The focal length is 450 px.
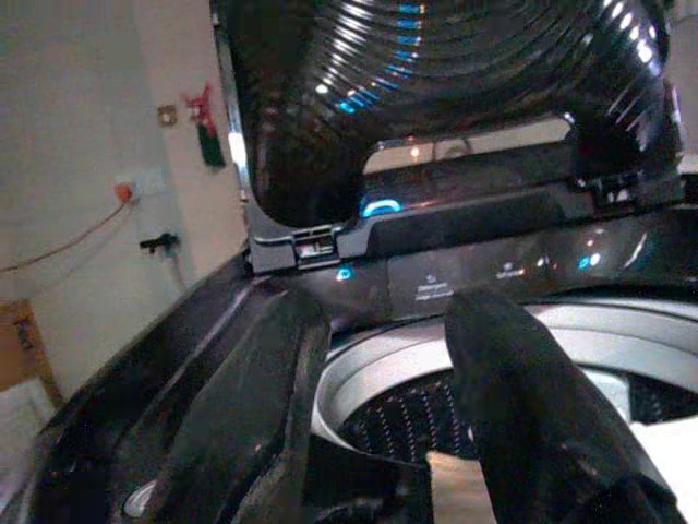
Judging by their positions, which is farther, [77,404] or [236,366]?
[77,404]

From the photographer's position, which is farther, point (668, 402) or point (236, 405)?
point (668, 402)

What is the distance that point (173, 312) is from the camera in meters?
0.295

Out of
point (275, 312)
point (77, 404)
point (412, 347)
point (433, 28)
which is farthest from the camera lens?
point (412, 347)

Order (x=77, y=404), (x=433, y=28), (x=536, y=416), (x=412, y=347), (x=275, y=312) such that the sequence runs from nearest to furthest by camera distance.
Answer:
(x=536, y=416), (x=275, y=312), (x=77, y=404), (x=433, y=28), (x=412, y=347)

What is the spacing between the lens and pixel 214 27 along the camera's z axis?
1.428 feet

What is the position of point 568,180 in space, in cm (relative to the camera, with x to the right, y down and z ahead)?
(23.8, -8.8, 48.7)

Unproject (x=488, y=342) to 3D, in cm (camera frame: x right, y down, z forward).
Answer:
(2.5, 1.5, 8.1)

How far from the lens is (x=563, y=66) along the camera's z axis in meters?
0.438

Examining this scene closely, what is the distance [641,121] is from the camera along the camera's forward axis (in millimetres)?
460

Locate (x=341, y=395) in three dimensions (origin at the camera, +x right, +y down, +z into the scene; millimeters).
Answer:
(-11, 150, 494)

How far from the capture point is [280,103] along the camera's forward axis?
1.444ft

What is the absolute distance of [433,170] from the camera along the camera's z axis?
1.713ft

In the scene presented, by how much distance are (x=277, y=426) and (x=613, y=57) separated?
0.515 meters

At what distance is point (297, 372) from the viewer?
6.9cm

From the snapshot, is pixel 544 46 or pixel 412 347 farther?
pixel 412 347

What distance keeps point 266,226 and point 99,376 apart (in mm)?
288

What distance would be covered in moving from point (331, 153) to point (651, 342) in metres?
0.423

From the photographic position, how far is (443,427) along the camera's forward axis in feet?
2.007

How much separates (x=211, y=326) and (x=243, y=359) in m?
0.270

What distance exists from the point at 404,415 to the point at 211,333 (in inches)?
14.28

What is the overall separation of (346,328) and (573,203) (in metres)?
0.288

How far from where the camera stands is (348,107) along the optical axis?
1.454 feet
